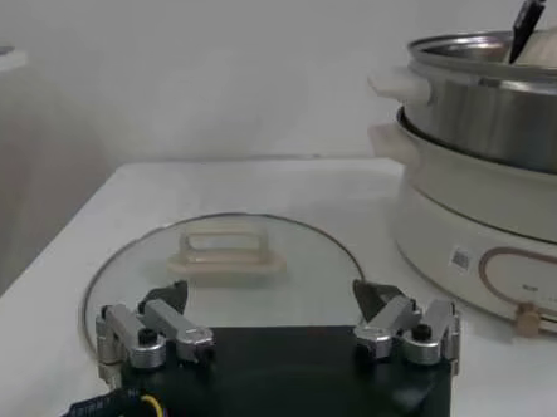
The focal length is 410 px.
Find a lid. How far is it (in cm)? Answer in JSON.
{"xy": [269, 273], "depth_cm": 44.3}
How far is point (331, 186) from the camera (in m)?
0.64
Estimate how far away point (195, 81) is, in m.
0.71
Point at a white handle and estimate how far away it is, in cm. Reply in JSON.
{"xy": [392, 146], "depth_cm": 40.7}
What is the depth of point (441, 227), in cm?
37.6
